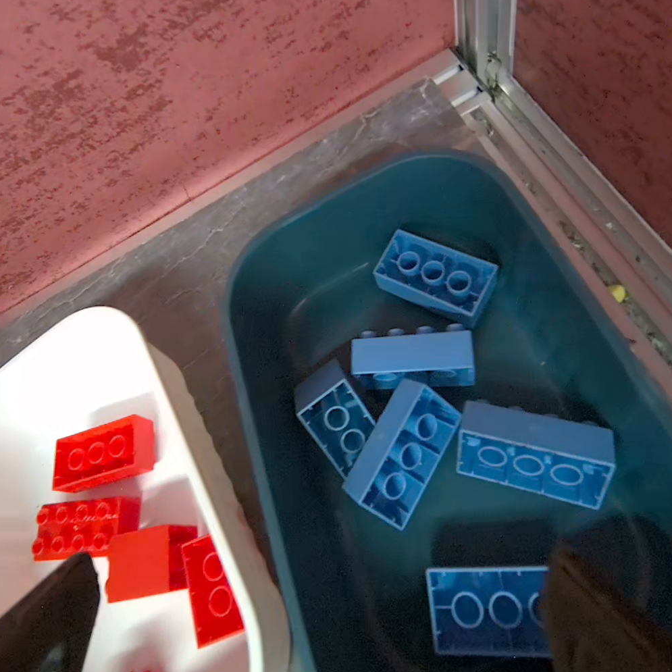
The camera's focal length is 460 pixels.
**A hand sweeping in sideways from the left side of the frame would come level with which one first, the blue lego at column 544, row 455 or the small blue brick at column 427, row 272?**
the small blue brick

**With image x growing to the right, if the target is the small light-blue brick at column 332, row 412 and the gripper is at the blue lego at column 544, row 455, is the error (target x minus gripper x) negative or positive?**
negative

